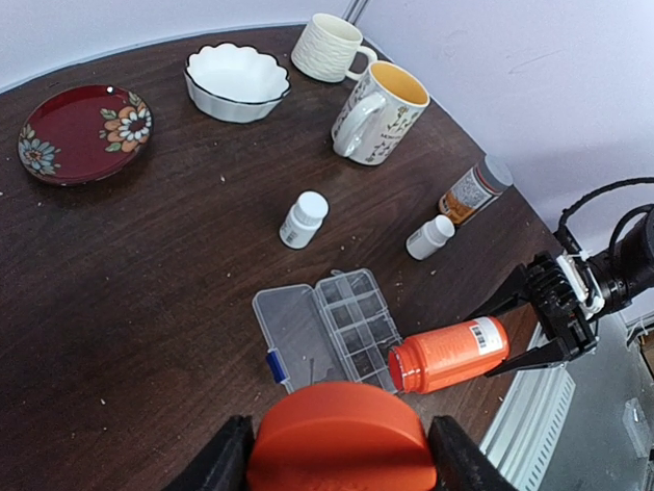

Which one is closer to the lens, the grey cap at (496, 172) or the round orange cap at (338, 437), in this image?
The round orange cap sits closer.
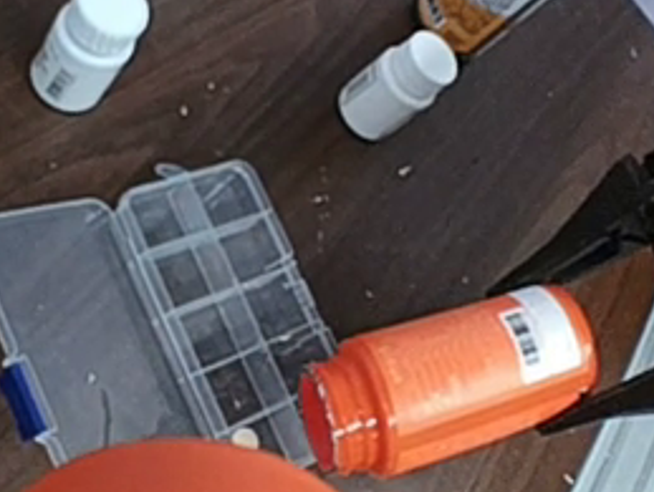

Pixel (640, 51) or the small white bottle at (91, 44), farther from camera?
Pixel (640, 51) is further.
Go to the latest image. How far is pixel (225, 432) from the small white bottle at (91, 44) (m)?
approx 0.155 meters
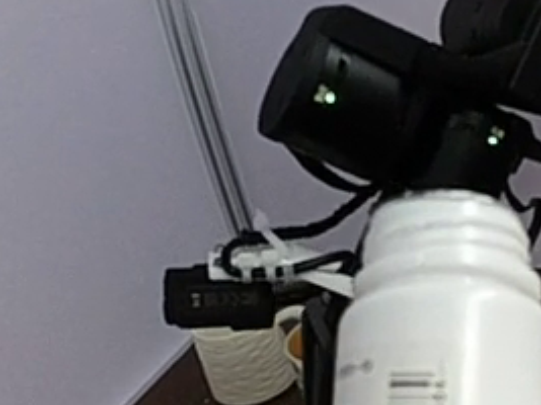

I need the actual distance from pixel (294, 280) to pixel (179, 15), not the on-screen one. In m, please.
Straight line: 0.705 meters.
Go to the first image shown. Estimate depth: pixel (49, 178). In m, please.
Depth: 0.268 meters.
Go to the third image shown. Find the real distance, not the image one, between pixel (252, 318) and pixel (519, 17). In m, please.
About 0.188 meters.
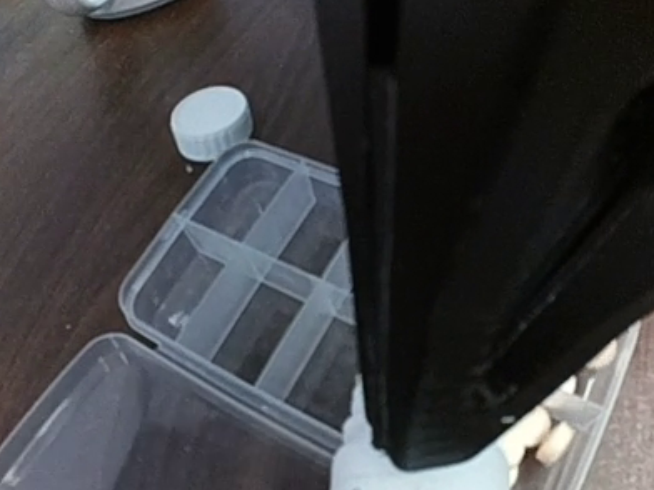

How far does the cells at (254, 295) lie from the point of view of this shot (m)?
About 0.163 meters from the camera.
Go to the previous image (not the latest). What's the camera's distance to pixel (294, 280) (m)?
0.321 meters, roughly.
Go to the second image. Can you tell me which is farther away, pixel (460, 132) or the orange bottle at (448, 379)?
That would be pixel (460, 132).
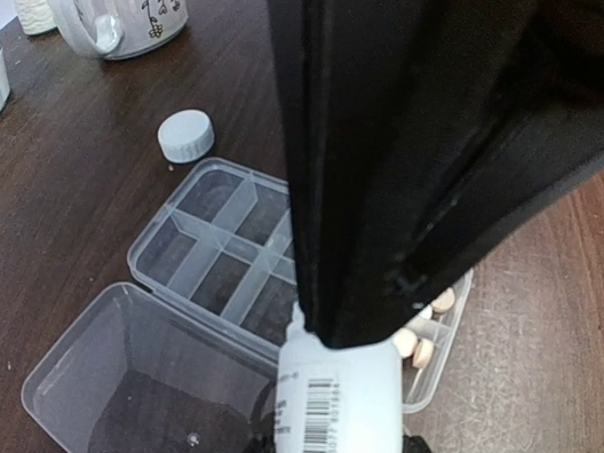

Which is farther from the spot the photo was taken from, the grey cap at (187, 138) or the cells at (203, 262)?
The grey cap is further away.
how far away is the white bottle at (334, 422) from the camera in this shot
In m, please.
Roughly 0.074 meters from the viewpoint.
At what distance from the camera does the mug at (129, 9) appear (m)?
Approximately 0.233 meters.
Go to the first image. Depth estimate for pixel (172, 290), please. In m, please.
Approximately 0.288 meters.
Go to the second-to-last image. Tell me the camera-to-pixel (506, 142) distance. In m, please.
It's roughly 0.036 meters from the lens.
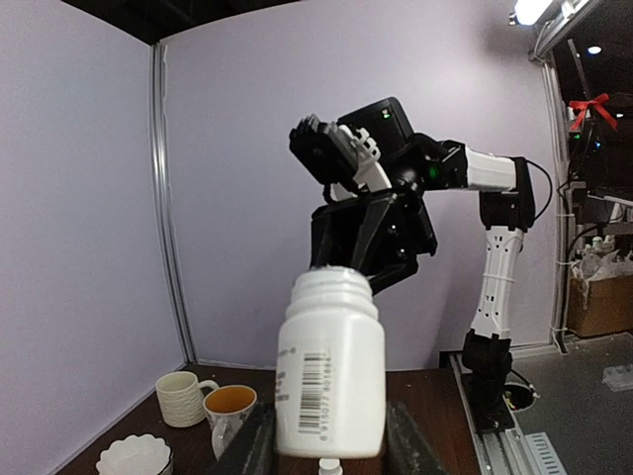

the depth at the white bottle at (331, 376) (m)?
The depth is 0.080 meters.
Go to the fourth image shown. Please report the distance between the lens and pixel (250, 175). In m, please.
Maybe 0.192 meters.
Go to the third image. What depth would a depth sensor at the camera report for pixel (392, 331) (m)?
Close to 0.087 meters.
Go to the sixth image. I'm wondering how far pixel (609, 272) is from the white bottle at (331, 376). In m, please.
Around 0.927 meters.
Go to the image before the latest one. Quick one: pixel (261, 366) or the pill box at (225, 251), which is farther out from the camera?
the pill box at (225, 251)
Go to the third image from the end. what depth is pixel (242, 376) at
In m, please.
I'd say 0.148 meters.
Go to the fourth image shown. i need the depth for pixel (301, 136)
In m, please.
0.207 meters or so.
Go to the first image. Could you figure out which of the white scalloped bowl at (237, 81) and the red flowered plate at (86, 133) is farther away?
Farther: the white scalloped bowl
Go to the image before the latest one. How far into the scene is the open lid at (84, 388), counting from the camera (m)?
Somewhere near 0.133 meters.
